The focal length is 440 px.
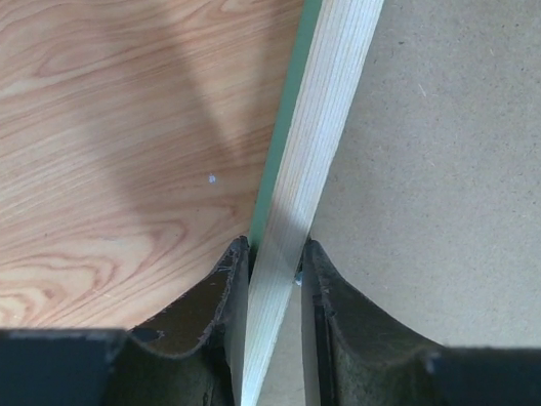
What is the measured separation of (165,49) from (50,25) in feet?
0.098

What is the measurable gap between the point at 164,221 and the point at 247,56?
2.43 inches

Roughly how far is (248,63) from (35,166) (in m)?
0.072

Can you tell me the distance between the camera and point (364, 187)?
14.8cm

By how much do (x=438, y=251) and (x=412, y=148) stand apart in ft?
0.148

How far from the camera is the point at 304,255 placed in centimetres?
13.2

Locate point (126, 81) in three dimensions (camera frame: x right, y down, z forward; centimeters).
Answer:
(-4.1, -3.5, 12.7)

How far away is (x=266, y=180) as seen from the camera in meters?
0.139

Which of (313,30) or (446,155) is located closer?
(313,30)

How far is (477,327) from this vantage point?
185mm

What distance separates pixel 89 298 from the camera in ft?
0.538

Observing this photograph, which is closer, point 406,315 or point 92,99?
point 92,99

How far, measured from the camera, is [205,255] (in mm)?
161

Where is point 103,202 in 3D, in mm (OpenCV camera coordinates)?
(-54, 0, 145)

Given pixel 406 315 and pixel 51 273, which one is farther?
pixel 406 315

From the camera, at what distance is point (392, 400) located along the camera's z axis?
0.143 feet

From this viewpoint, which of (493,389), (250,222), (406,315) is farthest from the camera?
(406,315)

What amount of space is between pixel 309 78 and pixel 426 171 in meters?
0.056

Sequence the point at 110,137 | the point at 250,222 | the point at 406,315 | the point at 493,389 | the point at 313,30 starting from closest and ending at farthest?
the point at 493,389 → the point at 313,30 → the point at 110,137 → the point at 250,222 → the point at 406,315

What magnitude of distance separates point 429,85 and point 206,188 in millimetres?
77

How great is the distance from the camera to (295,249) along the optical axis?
14.2 cm

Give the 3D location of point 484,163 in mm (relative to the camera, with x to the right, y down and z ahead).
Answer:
(71, -13, 146)

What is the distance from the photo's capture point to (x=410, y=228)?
15.7cm
